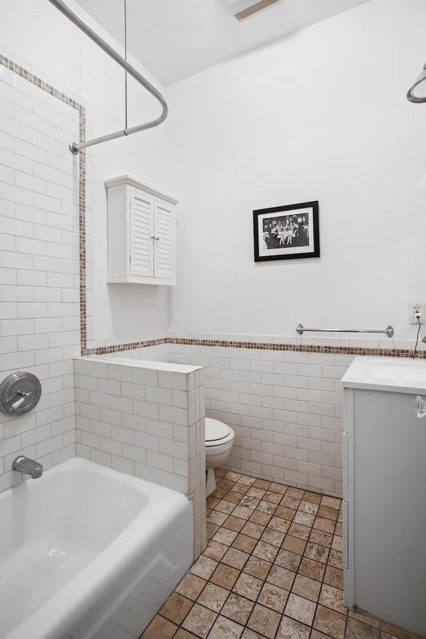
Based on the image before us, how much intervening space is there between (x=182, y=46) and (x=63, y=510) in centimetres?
306

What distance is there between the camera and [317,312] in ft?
7.17

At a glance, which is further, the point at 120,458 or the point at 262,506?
the point at 262,506

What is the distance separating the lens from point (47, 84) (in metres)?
1.77

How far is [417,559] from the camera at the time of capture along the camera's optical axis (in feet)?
4.08

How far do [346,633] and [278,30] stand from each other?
3.31 metres

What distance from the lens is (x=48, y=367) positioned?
5.89 ft

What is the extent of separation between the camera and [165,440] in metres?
1.59

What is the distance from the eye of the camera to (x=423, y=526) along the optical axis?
1.23 m

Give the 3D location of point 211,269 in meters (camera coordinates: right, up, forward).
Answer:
(-0.01, 0.40, 2.58)

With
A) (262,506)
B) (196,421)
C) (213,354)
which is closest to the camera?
(196,421)

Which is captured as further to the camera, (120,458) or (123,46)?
(123,46)

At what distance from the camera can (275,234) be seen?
2291mm

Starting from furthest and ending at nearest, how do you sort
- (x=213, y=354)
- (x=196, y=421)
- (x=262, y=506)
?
(x=213, y=354), (x=262, y=506), (x=196, y=421)

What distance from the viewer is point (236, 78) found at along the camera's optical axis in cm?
243

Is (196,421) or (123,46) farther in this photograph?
(123,46)

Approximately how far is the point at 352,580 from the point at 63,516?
1376 millimetres

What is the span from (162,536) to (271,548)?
2.33ft

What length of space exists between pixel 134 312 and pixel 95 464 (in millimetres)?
1048

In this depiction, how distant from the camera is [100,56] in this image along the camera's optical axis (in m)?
2.12

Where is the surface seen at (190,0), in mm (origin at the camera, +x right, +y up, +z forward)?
(-136, 1937, 1981)

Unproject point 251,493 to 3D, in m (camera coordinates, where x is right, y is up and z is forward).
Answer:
(0.26, -1.18, 2.21)

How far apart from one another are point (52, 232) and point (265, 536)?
205cm
